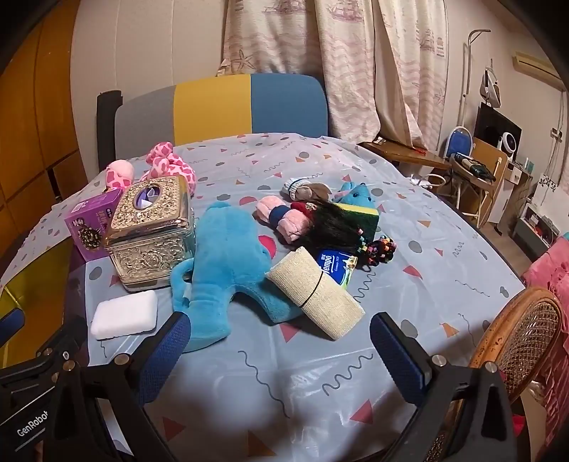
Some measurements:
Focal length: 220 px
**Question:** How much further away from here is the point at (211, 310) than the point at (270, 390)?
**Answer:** approximately 1 in

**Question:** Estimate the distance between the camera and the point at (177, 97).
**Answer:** approximately 31 in

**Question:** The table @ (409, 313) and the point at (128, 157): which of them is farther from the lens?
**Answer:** the point at (128, 157)

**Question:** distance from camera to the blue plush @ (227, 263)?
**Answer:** approximately 9 in

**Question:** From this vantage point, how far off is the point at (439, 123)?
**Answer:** approximately 40 in

